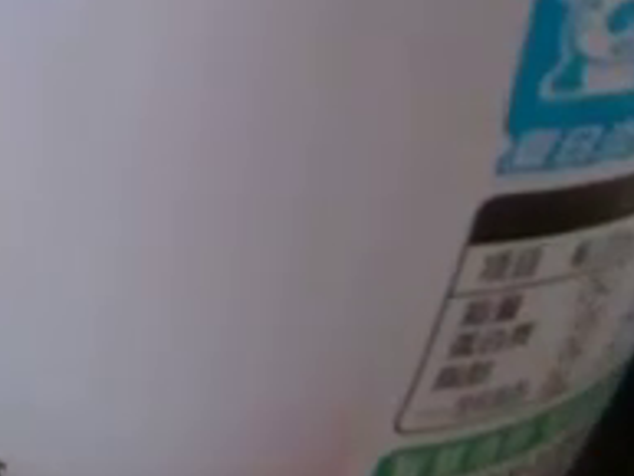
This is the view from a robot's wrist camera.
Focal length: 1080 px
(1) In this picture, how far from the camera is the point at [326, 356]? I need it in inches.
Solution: It's 2.7 inches away.
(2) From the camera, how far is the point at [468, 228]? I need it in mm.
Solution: Maybe 65 millimeters.
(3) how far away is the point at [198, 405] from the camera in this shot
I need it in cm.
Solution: That's 7.0 centimeters.
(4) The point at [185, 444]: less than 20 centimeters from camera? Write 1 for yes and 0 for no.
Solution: 1
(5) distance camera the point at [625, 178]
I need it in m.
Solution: That's 0.067 meters.
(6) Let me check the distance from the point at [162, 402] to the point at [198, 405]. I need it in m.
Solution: 0.002 meters or so.
